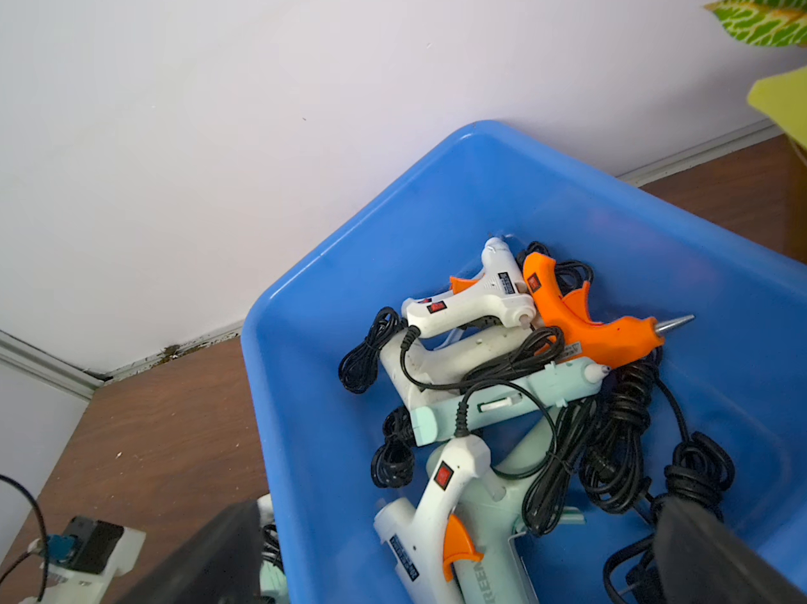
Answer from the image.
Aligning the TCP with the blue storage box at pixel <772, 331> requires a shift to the right.
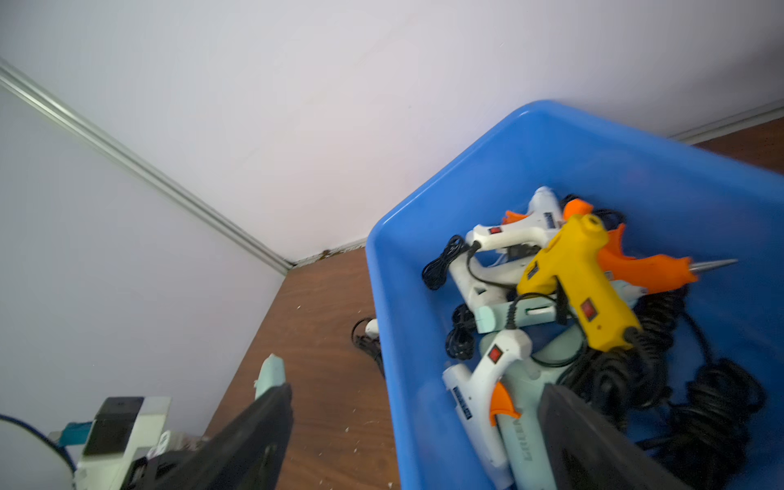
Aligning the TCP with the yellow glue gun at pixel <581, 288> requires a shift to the right.
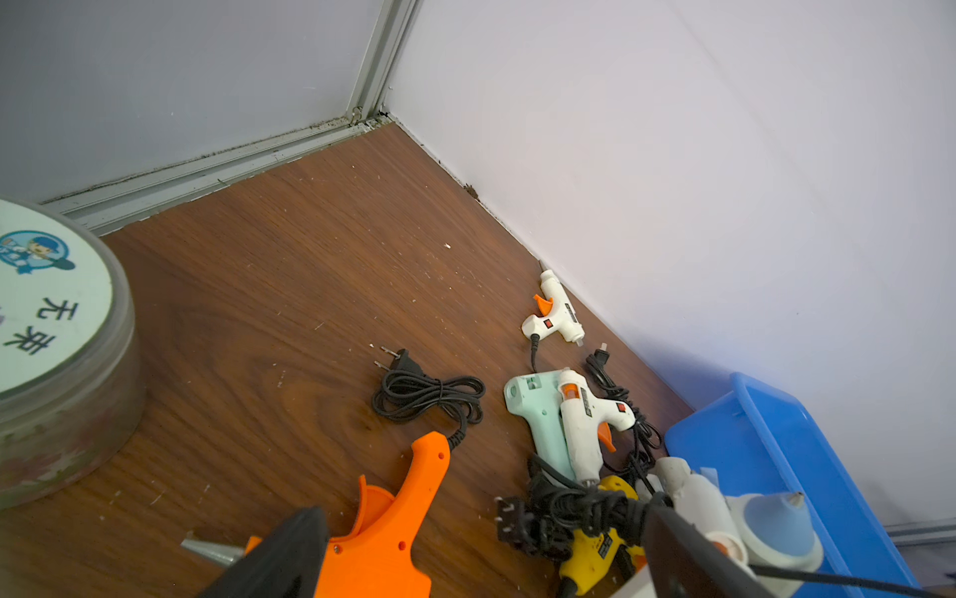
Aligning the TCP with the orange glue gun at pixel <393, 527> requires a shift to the left.
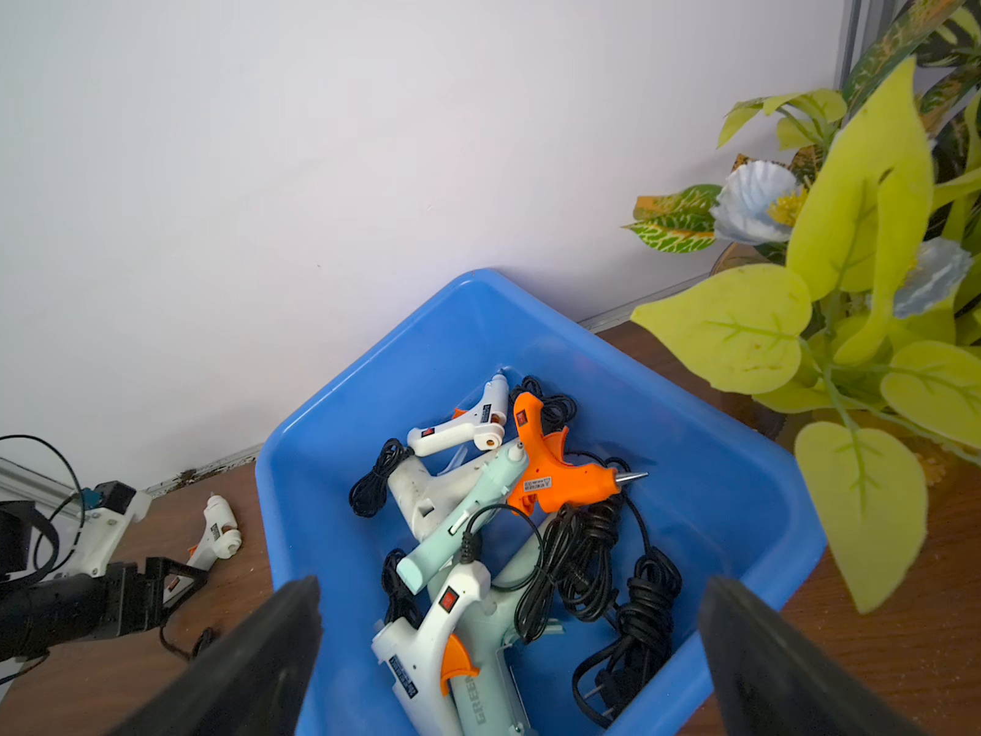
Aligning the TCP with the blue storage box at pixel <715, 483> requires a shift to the right.
